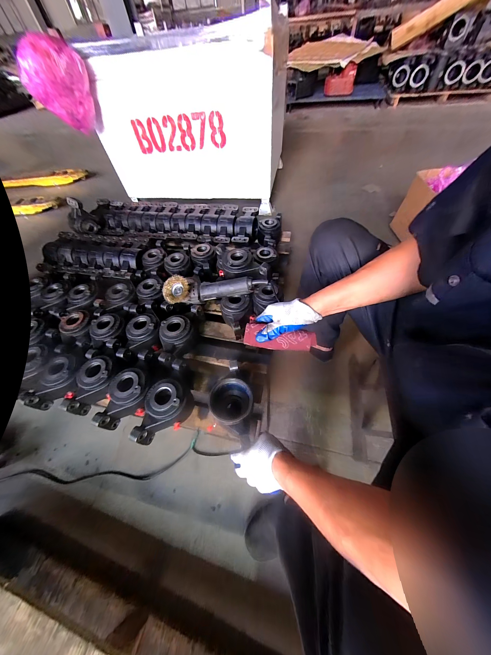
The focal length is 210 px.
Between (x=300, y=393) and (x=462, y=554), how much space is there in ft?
1.949

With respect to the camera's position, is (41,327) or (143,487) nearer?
(143,487)

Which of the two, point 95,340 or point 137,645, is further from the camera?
point 95,340

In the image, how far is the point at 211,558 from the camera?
1.673 feet

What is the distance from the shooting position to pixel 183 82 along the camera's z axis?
0.956m

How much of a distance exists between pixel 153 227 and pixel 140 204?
0.194 meters

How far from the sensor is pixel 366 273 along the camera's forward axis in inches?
15.23

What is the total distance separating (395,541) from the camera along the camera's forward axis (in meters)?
0.172

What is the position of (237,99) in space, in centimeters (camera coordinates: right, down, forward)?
(-4.1, -112.0, 101.8)

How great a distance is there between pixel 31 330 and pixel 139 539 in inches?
29.24

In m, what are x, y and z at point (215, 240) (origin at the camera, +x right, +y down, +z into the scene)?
(-0.145, -0.425, 1.012)

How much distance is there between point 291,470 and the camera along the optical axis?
313 mm

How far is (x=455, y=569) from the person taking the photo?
0.142 meters

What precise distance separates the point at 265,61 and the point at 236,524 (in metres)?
1.699

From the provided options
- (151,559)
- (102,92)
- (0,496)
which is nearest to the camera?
(151,559)

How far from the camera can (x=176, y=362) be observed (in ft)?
2.005

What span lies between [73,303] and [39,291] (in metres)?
0.194

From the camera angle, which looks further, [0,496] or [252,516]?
[0,496]

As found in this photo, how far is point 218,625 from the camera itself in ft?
1.498

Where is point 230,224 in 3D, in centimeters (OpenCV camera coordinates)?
(-7.3, -50.2, 100.6)

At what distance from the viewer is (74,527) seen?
57.7 centimetres

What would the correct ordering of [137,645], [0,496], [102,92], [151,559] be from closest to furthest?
[137,645] < [151,559] < [0,496] < [102,92]

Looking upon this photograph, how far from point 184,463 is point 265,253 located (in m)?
0.815
